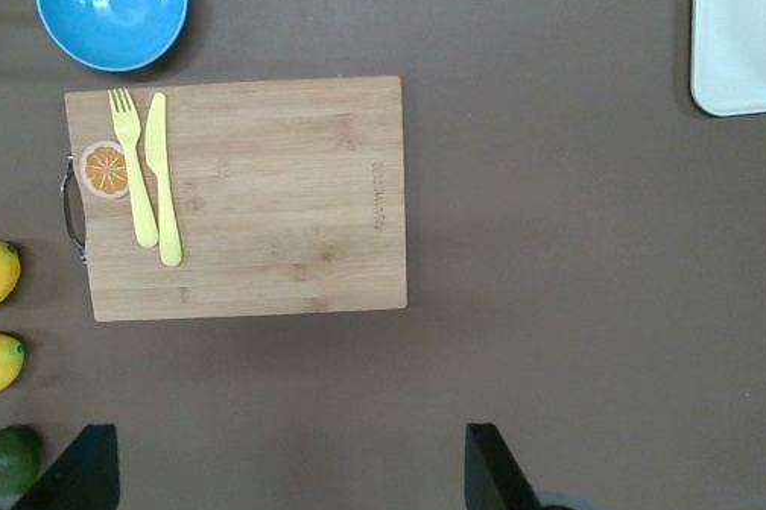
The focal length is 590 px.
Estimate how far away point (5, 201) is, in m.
0.600
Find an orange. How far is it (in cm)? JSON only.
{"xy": [104, 163], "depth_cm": 58.1}
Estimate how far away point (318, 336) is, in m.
0.632
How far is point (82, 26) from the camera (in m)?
0.546
